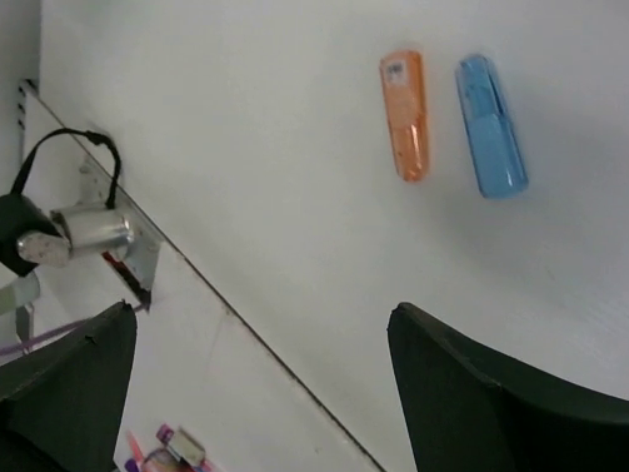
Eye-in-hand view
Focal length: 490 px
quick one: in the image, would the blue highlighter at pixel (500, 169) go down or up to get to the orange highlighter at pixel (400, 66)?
up

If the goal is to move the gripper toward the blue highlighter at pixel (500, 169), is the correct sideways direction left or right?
right

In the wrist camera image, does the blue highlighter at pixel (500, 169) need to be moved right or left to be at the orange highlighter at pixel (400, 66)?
left

